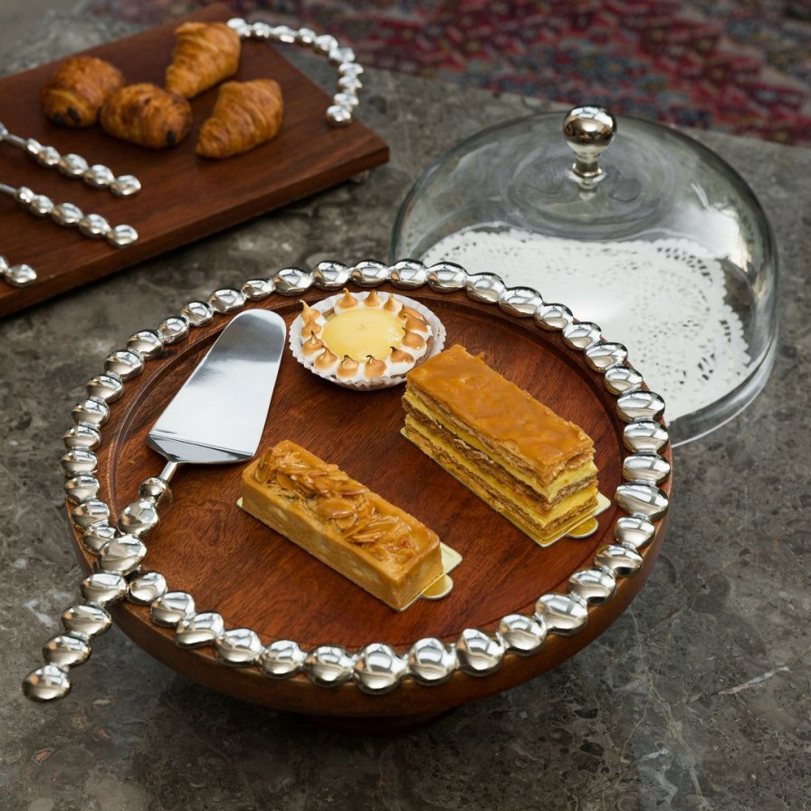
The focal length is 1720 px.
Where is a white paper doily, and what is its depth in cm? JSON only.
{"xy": [627, 301], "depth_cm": 107.2}
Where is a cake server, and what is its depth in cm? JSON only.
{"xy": [180, 440], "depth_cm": 92.7}
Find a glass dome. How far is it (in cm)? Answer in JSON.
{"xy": [615, 245], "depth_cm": 108.3}
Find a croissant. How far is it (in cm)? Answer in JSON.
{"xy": [147, 116], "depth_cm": 123.6}
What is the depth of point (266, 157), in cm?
125.1
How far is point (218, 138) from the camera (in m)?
1.234
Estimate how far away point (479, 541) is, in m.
0.886
